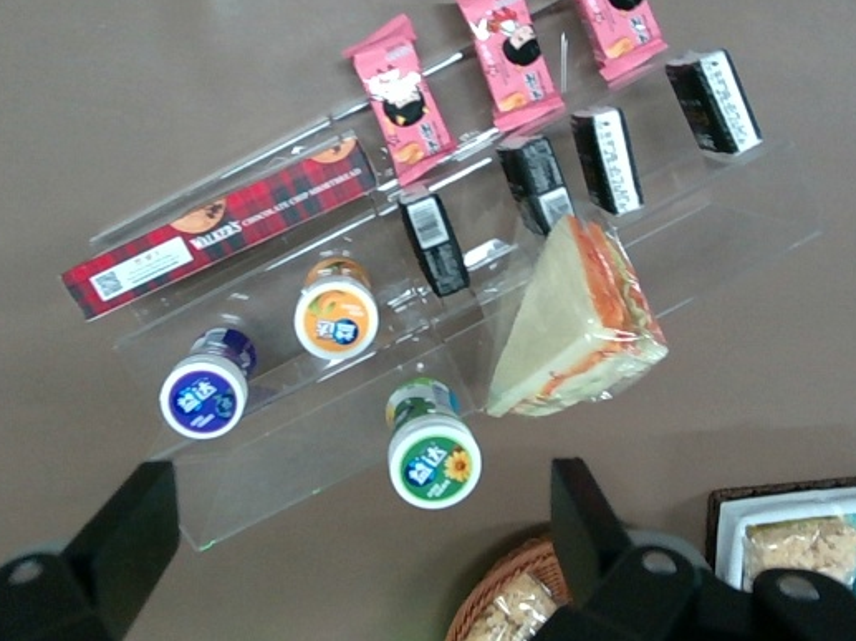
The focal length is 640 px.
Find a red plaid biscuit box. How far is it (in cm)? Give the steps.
Position in the image: (219, 240)
Endpoints: (77, 301), (366, 158)
Apparent size = sqrt((366 - 77)**2 + (301 - 158)**2) = 322 px
Physical size ~ 23.6 cm
Distance from the camera = focal length * physical size / apparent size = 640 * 23.6 / 322 = 46.9 cm
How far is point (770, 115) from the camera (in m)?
0.60
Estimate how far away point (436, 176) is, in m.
0.51
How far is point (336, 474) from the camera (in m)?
0.49
